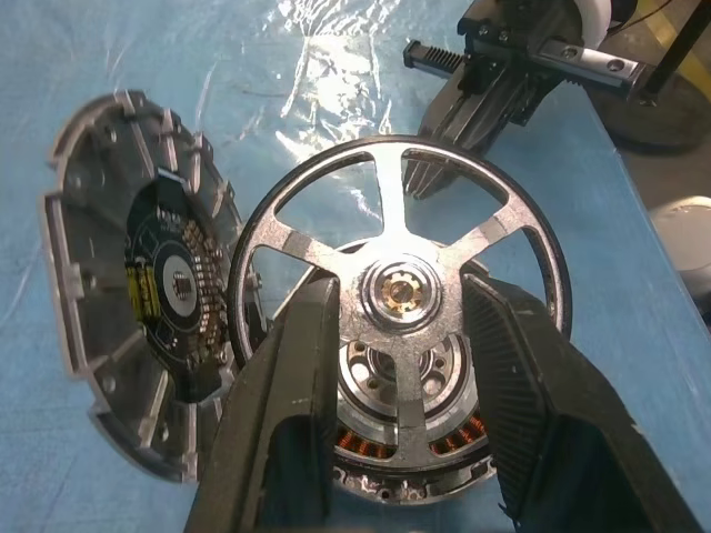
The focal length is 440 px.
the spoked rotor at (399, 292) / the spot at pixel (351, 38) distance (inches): 10
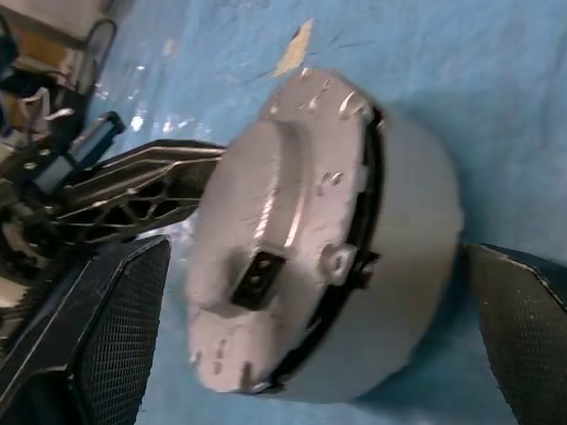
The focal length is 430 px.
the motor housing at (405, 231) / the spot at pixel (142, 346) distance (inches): 2
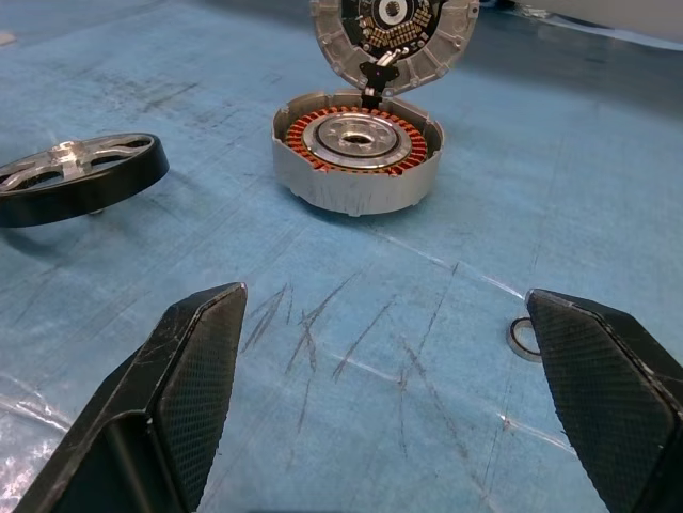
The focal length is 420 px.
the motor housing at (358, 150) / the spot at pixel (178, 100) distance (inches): 7
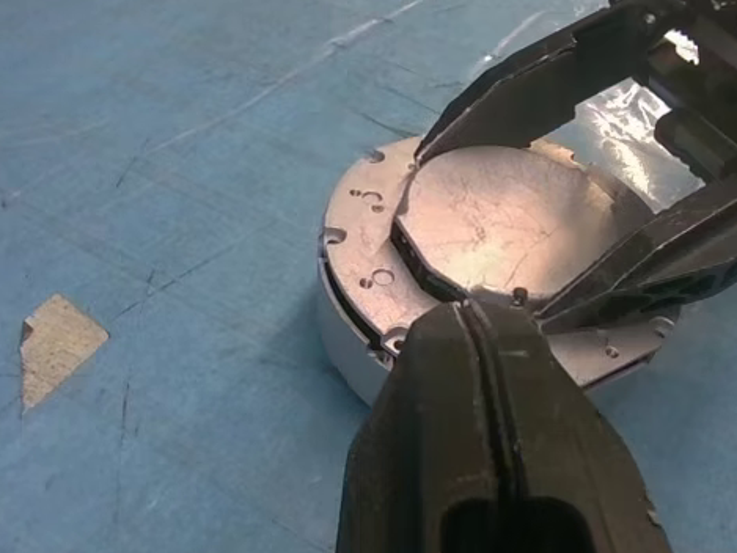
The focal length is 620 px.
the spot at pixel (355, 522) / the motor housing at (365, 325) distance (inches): 3
